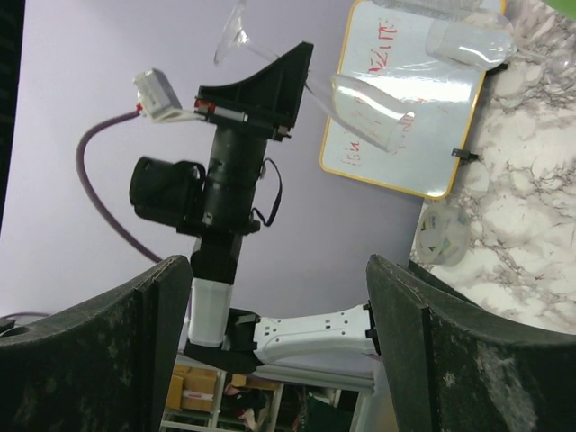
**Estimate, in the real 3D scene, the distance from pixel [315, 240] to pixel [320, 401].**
approximately 1.918 m

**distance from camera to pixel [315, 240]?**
approximately 0.837 m

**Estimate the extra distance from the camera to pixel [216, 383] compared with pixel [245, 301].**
approximately 1.449 m

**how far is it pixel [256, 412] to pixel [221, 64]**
approximately 2.303 m

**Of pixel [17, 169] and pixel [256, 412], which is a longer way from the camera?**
pixel [256, 412]

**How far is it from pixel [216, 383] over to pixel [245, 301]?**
approximately 1.739 m

